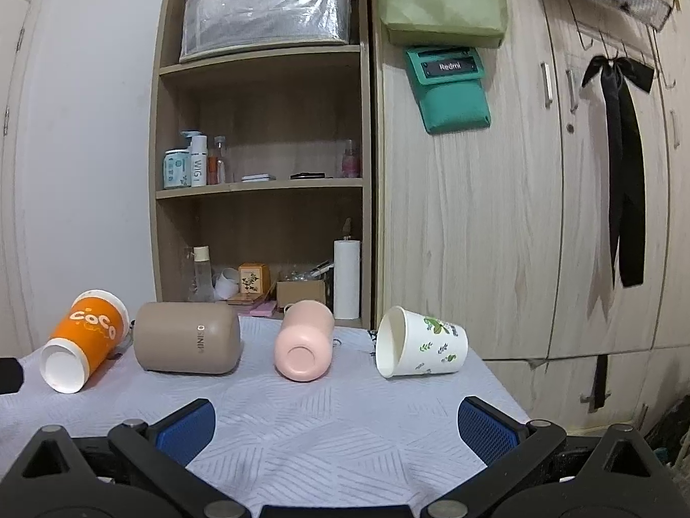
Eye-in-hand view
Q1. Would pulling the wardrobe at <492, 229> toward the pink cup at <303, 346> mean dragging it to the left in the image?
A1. yes

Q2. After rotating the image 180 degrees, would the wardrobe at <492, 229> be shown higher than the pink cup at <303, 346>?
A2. no

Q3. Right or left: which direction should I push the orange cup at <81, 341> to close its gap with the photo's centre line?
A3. right

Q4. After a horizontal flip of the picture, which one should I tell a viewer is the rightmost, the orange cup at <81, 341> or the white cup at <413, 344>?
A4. the orange cup

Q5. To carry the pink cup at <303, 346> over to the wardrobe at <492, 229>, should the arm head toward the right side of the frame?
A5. yes

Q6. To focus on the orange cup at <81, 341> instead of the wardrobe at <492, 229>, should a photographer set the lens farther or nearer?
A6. nearer

